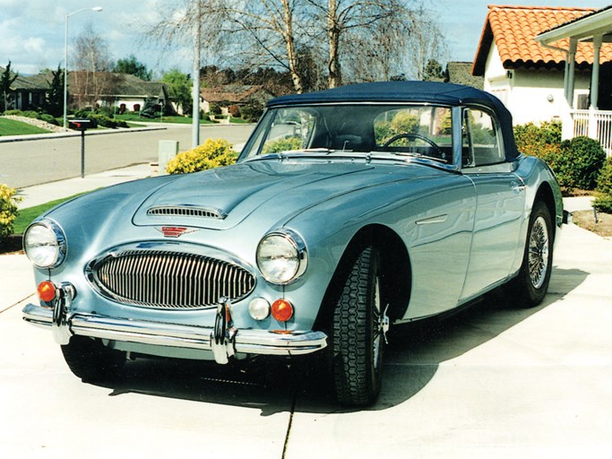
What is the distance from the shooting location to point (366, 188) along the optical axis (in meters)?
4.46

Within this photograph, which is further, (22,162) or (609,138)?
(22,162)

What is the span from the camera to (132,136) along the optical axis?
42875mm

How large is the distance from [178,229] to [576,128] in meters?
15.6

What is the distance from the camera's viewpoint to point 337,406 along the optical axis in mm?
4352

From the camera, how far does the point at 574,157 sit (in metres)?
15.0

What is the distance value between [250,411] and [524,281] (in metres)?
2.84

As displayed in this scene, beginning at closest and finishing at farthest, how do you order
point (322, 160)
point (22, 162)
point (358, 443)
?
point (358, 443) → point (322, 160) → point (22, 162)

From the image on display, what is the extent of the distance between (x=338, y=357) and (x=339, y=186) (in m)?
0.90

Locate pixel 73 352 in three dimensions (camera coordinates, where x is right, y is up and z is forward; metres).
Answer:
(-1.19, -0.63, 4.56)

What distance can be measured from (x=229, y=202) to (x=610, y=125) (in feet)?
44.0

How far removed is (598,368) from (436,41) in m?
11.8

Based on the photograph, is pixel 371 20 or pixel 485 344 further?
pixel 371 20

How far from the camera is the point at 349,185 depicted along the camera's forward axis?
4.53m

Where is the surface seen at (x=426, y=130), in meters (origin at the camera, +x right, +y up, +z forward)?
(0.75, 0.61, 5.47)

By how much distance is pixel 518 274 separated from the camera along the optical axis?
633cm

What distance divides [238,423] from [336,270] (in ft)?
2.77

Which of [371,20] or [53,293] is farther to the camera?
[371,20]

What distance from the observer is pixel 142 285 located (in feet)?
13.5

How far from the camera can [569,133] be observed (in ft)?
60.3

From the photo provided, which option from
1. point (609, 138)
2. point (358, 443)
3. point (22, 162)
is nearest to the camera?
point (358, 443)

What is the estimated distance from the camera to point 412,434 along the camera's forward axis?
399 centimetres

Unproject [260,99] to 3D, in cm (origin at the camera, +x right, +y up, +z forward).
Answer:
(-90, 257, 1750)
